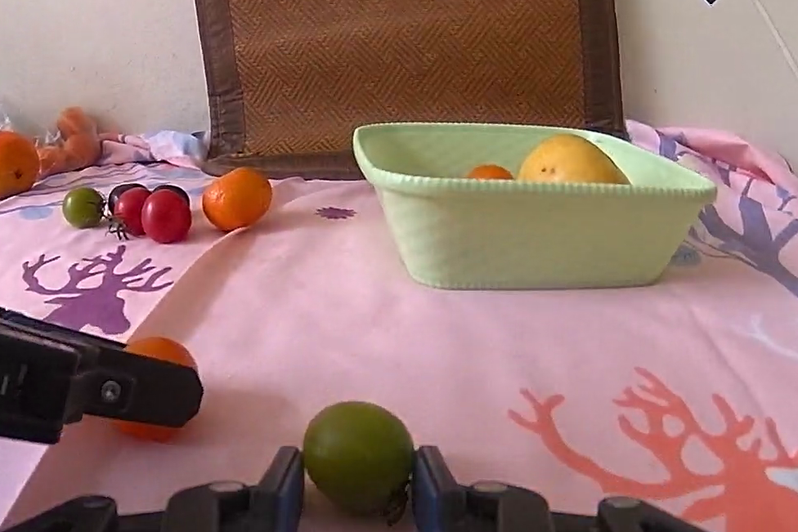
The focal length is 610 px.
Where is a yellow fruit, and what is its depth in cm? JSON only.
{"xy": [562, 159], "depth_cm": 26.9}
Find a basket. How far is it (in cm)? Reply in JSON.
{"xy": [461, 233], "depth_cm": 25.0}
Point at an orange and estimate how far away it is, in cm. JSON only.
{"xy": [239, 196], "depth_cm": 33.7}
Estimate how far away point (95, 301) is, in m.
0.272
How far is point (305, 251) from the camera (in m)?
0.318
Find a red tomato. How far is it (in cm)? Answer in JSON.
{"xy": [166, 214], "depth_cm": 33.0}
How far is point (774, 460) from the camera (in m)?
0.160
